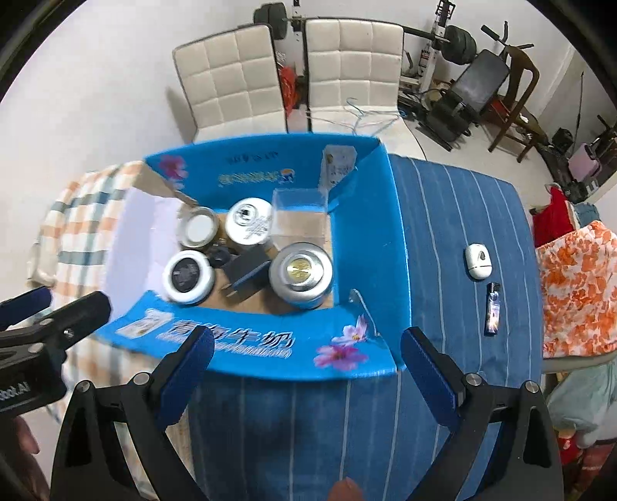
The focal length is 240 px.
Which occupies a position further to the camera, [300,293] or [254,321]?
[254,321]

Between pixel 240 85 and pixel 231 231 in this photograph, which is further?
pixel 240 85

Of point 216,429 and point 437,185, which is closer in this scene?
point 216,429

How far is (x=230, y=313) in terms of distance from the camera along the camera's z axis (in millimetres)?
292

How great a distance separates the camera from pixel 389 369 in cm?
16.8

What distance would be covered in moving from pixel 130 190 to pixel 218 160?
134 mm

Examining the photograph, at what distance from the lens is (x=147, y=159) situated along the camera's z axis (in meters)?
0.26

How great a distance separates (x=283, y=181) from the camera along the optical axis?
0.993 feet

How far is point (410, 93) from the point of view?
150.1 centimetres

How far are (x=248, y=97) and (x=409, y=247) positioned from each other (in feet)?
2.92

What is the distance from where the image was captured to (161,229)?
0.30 metres

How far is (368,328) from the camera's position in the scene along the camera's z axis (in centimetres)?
22.8

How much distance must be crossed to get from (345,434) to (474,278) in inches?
11.37

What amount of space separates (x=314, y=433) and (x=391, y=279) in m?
0.22

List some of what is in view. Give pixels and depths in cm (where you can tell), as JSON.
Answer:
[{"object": "clear plastic box", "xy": [299, 204]}, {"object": "white earbud case", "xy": [478, 260], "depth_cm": 28.7}, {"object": "black lid", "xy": [188, 276], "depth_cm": 28.6}, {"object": "white tub", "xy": [248, 220], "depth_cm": 29.8}, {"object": "black charger", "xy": [246, 269], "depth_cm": 25.9}, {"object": "blue cardboard box", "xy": [362, 231], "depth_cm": 26.4}]

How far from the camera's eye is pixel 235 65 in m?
0.65

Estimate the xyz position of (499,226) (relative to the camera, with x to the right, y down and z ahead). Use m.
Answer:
(0.354, -0.065, 0.323)

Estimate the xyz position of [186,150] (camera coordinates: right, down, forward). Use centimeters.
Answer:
(-15.8, -14.7, 26.0)
